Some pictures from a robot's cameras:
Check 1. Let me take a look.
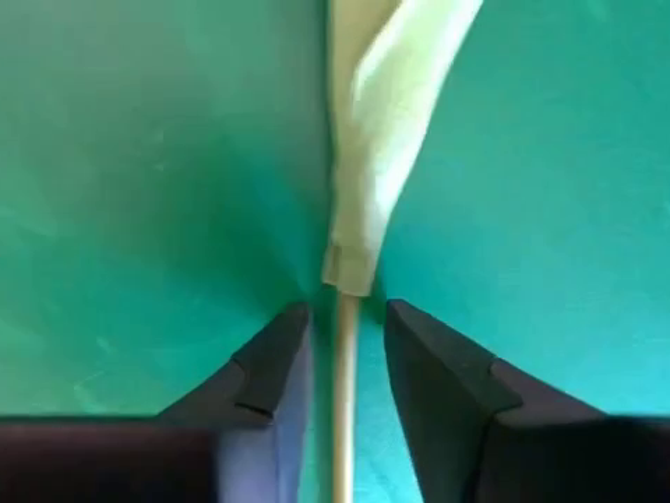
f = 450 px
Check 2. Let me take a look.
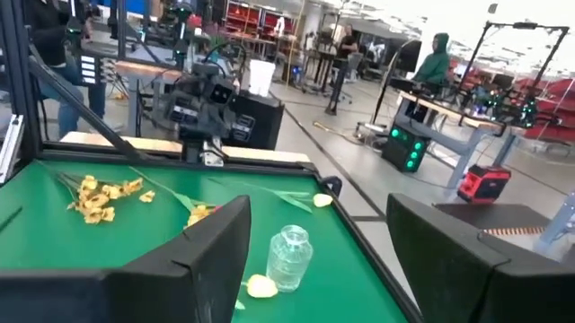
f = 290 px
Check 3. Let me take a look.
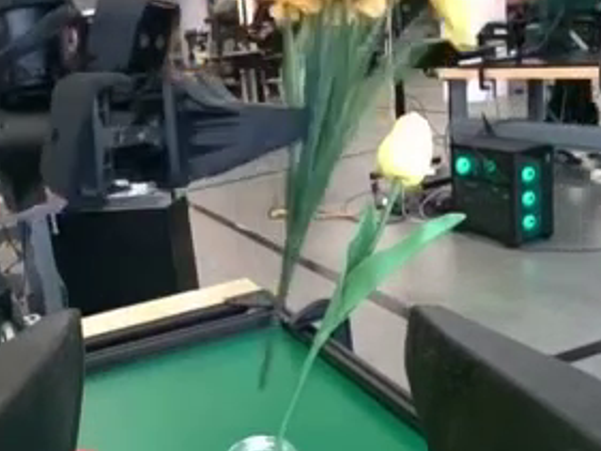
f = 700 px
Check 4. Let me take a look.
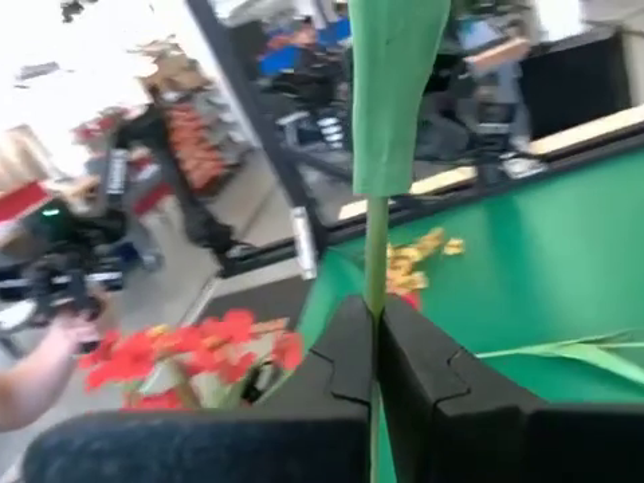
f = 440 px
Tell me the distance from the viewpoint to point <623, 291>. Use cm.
49.1 cm
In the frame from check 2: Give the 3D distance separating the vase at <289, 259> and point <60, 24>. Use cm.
249.0 cm
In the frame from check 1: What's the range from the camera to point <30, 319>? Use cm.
9.7 cm
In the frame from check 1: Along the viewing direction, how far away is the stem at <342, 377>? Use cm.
10.6 cm
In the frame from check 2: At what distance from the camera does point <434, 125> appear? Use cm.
371.9 cm
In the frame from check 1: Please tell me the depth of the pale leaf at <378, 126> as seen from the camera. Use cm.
9.4 cm
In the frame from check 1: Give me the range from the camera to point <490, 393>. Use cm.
6.7 cm
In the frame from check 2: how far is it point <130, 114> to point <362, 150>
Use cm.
290.7 cm
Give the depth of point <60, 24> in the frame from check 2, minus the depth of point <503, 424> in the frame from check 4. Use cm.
198.3 cm
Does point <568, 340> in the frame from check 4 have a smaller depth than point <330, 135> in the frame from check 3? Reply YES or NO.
NO
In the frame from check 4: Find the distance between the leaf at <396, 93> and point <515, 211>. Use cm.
70.6 cm
